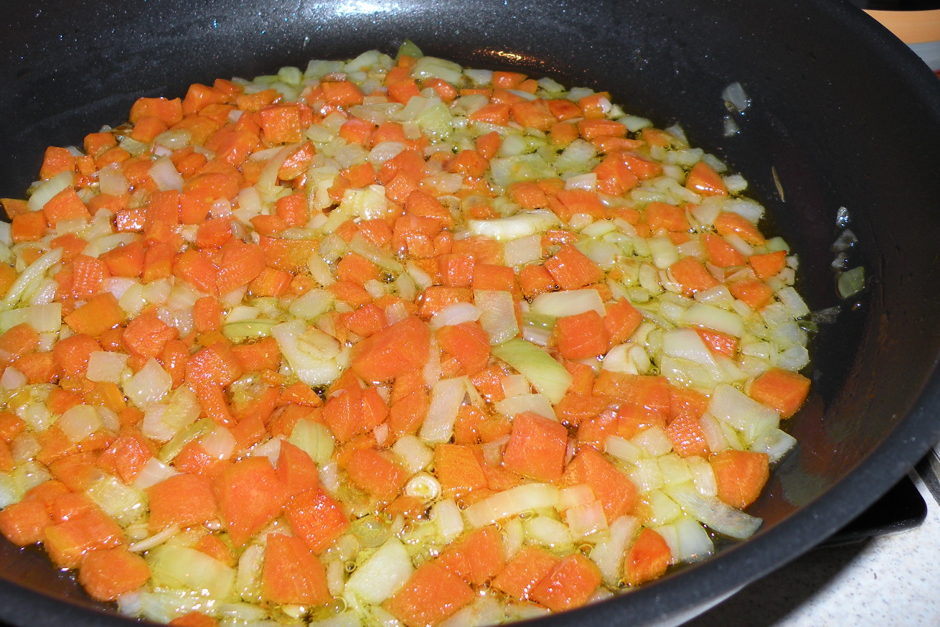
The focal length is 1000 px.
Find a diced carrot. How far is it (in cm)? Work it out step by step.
Location: (430, 597)
Edges: (393, 613), (464, 581)
Apparent size = sqrt((464 - 393)^2 + (613 - 581)^2) = 78 px
Actual size ≈ 1.7 cm
Distance from the camera = focal length * actual size / apparent size = 1000 * 1.7 / 78 = 21.8 cm
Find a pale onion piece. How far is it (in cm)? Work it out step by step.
Location: (511, 503)
Edges: (466, 517), (557, 490)
Apparent size = sqrt((557 - 466)^2 + (517 - 490)^2) = 95 px
Actual size ≈ 2.2 cm
Distance from the camera = focal length * actual size / apparent size = 1000 * 2.2 / 95 = 23.2 cm
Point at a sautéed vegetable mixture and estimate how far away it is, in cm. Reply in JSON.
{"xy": [374, 353], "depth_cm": 25.6}
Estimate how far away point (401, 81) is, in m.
0.339
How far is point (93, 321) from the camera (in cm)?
27.2
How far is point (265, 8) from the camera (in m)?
0.350
